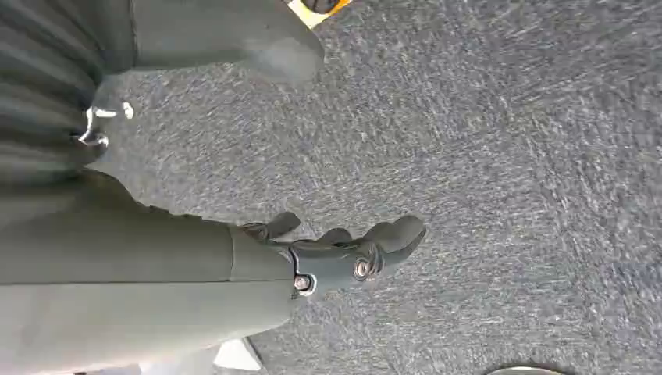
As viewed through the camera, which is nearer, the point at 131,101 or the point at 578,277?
the point at 578,277

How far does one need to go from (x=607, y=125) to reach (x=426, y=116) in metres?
0.302

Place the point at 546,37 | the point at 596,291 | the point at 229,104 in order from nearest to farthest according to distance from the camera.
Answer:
the point at 546,37
the point at 596,291
the point at 229,104

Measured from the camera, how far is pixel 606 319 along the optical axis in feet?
2.320

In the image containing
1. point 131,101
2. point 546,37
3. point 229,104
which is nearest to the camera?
point 546,37

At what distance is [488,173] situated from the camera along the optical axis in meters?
0.682

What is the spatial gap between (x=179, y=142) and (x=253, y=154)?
0.285 metres

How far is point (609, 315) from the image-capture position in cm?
70.1

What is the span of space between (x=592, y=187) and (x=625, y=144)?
9.0 cm

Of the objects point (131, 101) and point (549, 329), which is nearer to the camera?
point (549, 329)

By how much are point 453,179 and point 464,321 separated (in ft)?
1.303

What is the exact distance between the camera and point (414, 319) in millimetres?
930

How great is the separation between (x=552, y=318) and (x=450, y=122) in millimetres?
509

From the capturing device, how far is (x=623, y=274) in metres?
0.655

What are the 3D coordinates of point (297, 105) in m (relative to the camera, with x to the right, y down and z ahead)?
(-0.082, -0.202, 0.805)

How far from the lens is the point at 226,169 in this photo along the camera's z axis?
1002 mm

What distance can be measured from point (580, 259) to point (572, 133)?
26.9 cm

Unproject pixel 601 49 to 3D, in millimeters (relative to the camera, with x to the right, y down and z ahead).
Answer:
(426, -222, 528)

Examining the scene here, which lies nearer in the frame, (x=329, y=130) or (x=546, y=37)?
(x=546, y=37)

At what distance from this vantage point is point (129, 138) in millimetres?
1138

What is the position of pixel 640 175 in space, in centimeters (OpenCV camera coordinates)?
(53.3, -2.5, 57.6)

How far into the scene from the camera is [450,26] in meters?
0.601

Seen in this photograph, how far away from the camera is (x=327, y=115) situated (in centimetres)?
78.2
